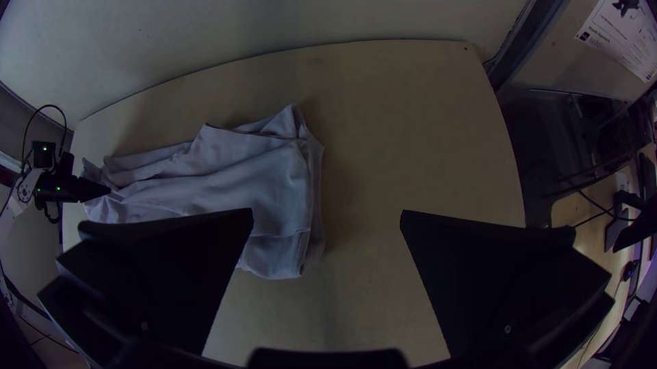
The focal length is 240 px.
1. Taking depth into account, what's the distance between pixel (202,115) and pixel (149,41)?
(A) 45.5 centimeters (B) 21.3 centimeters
B
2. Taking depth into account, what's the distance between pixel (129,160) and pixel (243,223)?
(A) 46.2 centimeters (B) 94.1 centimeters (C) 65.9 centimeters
A
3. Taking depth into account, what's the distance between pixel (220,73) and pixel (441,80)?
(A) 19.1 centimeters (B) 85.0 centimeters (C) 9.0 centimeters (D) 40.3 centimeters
D
